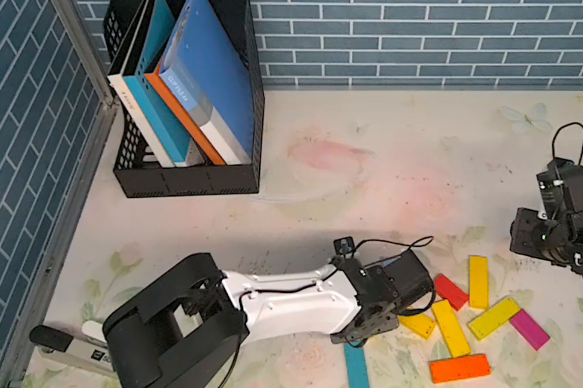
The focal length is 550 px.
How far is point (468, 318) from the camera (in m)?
0.904
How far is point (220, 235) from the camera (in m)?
1.001
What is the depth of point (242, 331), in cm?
46.6
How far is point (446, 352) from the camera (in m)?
0.869
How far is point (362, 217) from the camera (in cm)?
102.8
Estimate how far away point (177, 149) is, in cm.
95.6
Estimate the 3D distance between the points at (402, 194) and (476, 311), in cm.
26.3
